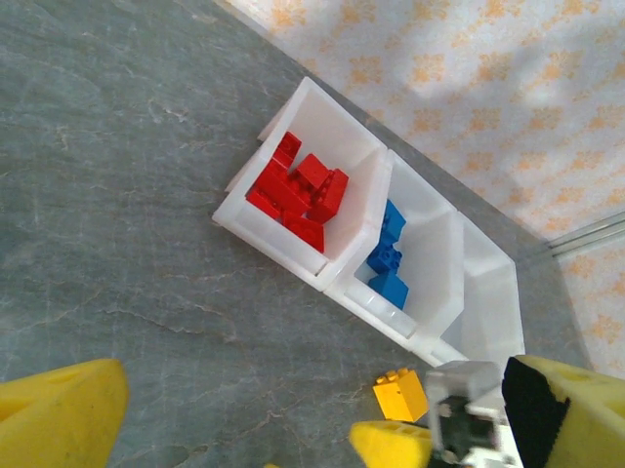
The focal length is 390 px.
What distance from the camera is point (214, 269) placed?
327 mm

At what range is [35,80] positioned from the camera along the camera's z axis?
302 mm

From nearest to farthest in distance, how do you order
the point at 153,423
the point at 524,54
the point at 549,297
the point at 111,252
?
the point at 153,423, the point at 111,252, the point at 524,54, the point at 549,297

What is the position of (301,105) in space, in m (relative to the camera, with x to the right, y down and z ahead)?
(-0.007, -0.137, 0.406)

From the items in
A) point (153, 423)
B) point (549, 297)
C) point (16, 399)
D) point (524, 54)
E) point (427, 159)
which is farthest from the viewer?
point (549, 297)

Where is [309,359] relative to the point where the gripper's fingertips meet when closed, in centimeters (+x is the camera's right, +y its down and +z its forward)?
(0.0, 7.8, 25.3)

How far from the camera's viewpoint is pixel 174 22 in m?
0.429

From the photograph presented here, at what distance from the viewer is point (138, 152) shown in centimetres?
33.0

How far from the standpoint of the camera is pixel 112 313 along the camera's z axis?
26.5cm

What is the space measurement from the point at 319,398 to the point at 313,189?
0.202 m

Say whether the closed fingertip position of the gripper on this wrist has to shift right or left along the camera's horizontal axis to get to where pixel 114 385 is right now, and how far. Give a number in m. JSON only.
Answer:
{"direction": "left", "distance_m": 0.047}

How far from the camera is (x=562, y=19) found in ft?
1.650

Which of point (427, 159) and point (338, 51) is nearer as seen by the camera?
point (338, 51)

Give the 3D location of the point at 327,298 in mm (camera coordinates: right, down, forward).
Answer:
(20, 65, 391)

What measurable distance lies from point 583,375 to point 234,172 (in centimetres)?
34.9

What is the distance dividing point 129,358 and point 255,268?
0.427 ft

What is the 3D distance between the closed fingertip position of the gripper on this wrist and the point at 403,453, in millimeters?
195

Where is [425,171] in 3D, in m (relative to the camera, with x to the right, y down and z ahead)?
(0.197, -0.107, 0.644)

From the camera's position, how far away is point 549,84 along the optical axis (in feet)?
1.896

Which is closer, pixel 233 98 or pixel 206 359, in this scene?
pixel 206 359

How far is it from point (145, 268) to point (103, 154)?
0.102 meters

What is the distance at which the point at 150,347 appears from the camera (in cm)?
27.0

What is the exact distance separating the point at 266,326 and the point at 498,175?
0.603 m

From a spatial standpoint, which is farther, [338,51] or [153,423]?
[338,51]

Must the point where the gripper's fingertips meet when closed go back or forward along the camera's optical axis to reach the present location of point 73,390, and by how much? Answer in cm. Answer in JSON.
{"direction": "back", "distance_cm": 1.7}

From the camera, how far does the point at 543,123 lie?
635 mm

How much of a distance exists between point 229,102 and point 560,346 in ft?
2.225
